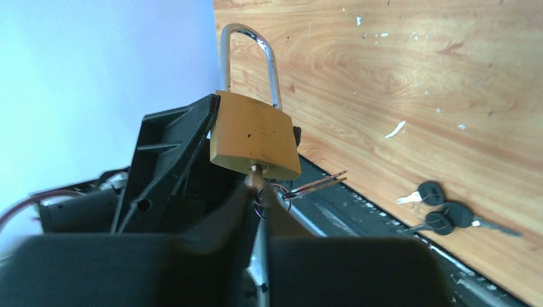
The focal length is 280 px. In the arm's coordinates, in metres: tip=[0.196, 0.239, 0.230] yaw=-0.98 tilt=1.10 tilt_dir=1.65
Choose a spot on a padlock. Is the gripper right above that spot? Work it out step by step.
Padlock: at (253, 141)
Where the gripper would land: (295, 176)
Offset right in the picture: about -0.009 m
Offset up in the picture: about 0.024 m
Picture right, in the arm's axes = (cos(yaw), sin(yaw)) = (cos(-0.98), sin(-0.98)) = (0.557, -0.830)
Picture up, in the arm's axes = (-sin(yaw), cos(yaw)) = (0.830, 0.557)
Move = offset right * picture right + offset up * picture up = -0.009 * (0.557, -0.830) + 0.024 * (0.830, 0.557) = (0.015, 0.021) m
Target = tip + move = (0.196, 0.239) + (0.015, 0.021) = (0.211, 0.260) m
Distance to move = sqrt(0.015^2 + 0.021^2) = 0.026 m
Lined up (within 0.02 m)? 0.026 >= 0.02, so no
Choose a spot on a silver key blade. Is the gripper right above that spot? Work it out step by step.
Silver key blade: at (479, 222)
Where the gripper would land: (295, 176)
Offset right in the picture: about 0.032 m
Offset up in the picture: about -0.088 m
Picture right, in the arm's axes = (cos(yaw), sin(yaw)) = (cos(-0.98), sin(-0.98)) = (0.557, -0.830)
Picture up, in the arm's axes = (-sin(yaw), cos(yaw)) = (0.830, 0.557)
Move = offset right * picture right + offset up * picture up = 0.032 * (0.557, -0.830) + (-0.088) * (0.830, 0.557) = (-0.055, -0.076) m
Target = tip + move = (0.196, 0.239) + (-0.055, -0.076) = (0.141, 0.163) m
Distance to move = sqrt((-0.055)^2 + (-0.076)^2) = 0.094 m
Lined up (within 0.02 m)? 0.094 >= 0.02, so no
